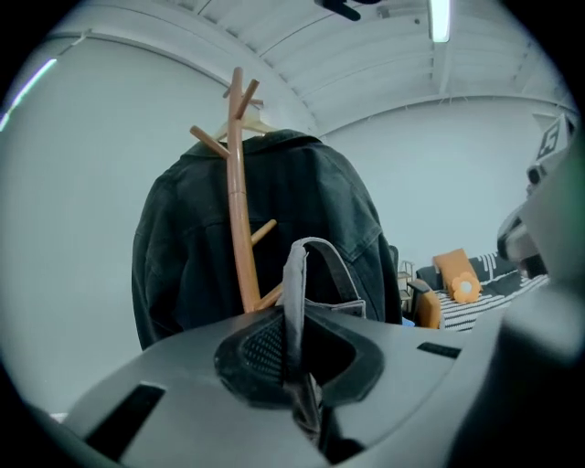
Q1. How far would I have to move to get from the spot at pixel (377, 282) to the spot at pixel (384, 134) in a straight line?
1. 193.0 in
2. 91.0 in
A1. 2. 91.0 in

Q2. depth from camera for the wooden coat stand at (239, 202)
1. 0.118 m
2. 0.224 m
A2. 2. 0.224 m

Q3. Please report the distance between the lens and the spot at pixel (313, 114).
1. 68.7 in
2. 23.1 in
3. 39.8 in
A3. 1. 68.7 in

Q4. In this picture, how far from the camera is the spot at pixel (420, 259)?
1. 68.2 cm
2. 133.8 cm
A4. 2. 133.8 cm

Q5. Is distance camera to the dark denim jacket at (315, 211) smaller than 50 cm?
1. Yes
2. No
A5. 1. Yes

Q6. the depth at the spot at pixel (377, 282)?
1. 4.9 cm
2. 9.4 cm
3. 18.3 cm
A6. 3. 18.3 cm

